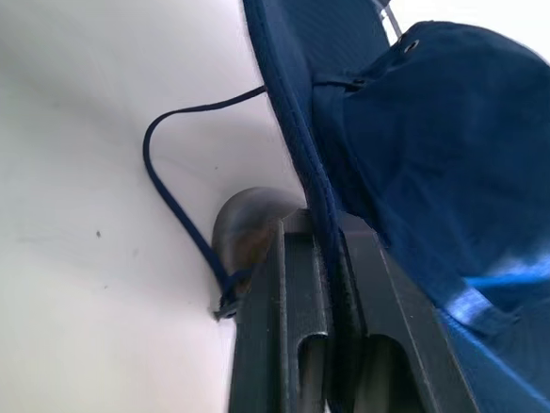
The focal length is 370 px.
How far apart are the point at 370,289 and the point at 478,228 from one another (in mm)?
85

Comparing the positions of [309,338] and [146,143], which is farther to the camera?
[146,143]

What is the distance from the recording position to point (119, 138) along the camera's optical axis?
22.1cm

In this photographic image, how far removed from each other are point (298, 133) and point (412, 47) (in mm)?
106

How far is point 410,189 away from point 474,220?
25 millimetres

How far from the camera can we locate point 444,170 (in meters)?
0.134

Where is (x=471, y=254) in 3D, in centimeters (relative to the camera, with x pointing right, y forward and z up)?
(6.8, 13.0, -1.6)

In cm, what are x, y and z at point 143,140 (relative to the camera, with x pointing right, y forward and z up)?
(-8.4, 23.4, 4.3)

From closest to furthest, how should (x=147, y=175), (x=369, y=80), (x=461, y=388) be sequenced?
(x=461, y=388), (x=369, y=80), (x=147, y=175)

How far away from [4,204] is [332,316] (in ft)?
0.541

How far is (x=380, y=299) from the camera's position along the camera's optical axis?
6.4cm

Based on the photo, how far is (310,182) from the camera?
0.076 metres

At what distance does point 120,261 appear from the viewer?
7.26 inches

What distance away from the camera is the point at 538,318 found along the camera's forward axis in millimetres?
146

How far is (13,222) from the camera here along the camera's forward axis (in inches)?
6.36

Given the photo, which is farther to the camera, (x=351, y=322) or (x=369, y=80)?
(x=369, y=80)

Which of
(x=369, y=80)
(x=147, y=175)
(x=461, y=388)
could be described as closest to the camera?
(x=461, y=388)

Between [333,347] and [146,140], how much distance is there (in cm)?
20.5

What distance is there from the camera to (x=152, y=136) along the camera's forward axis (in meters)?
0.239

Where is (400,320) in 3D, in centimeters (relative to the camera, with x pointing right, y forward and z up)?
(2.1, 6.2, -1.9)

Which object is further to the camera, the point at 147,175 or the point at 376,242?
the point at 147,175

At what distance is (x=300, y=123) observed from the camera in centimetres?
7.6

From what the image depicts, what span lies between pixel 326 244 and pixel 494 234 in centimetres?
8.8
